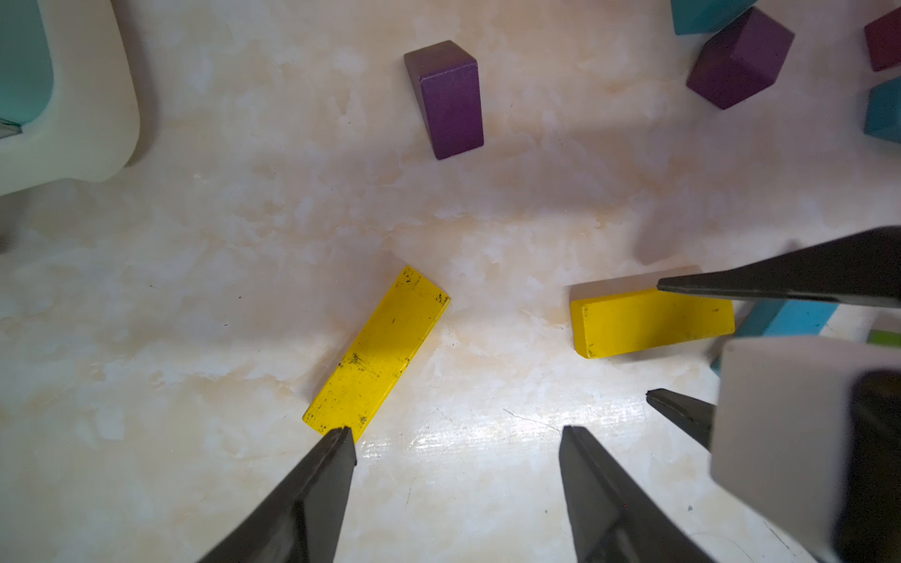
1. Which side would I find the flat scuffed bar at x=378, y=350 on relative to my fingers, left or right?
Left.
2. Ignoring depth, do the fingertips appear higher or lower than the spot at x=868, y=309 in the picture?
Lower.
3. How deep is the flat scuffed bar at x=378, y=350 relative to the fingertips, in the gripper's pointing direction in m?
0.063 m.
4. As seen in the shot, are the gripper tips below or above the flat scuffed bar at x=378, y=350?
Below.
